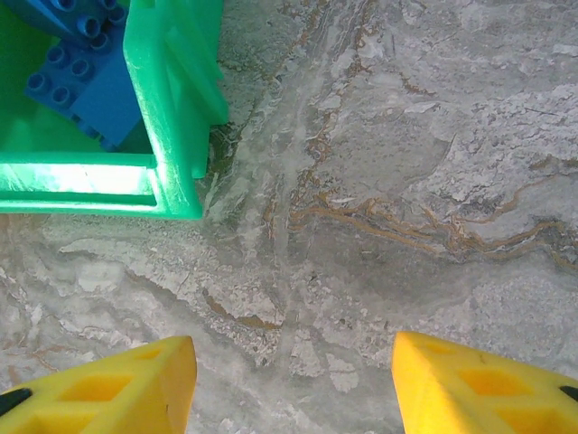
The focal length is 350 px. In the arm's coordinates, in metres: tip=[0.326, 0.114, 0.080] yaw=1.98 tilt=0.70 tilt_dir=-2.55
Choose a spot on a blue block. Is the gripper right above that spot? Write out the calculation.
Blue block: pixel (85, 85)
Spot straight below the gripper: (315, 332)
Error right in the picture ≈ -0.104 m
Error up in the picture ≈ 0.116 m
Picture right, in the arm's axes = (cos(yaw), sin(yaw)) = (cos(1.98), sin(1.98)) = (-0.398, 0.917)
Picture up, in the arm's axes = (-sin(yaw), cos(yaw)) = (-0.917, -0.398)
Move = error right × picture right + error up × picture up = -0.104 × (-0.398, 0.917) + 0.116 × (-0.917, -0.398) = (-0.065, -0.142) m
Target = tip + move = (0.326, 0.114) + (-0.065, -0.142) = (0.261, -0.028) m
Length of the move = √((-0.065)² + (-0.142)²) = 0.156 m
Lined up (within 0.02 m)? 0.156 ≥ 0.02, so no
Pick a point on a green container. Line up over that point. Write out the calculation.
Green container: pixel (55, 169)
Spot straight below the gripper: (315, 332)
Error right in the picture ≈ -0.096 m
Error up in the picture ≈ 0.065 m
Picture right, in the arm's axes = (cos(yaw), sin(yaw)) = (cos(1.98), sin(1.98)) = (-0.398, 0.917)
Picture up, in the arm's axes = (-sin(yaw), cos(yaw)) = (-0.917, -0.398)
Move = error right × picture right + error up × picture up = -0.096 × (-0.398, 0.917) + 0.065 × (-0.917, -0.398) = (-0.021, -0.114) m
Target = tip + move = (0.326, 0.114) + (-0.021, -0.114) = (0.305, 0.000) m
Length of the move = √((-0.021)² + (-0.114)²) = 0.116 m
Lined up already (within 0.02 m)? 0.116 ≥ 0.02, so no
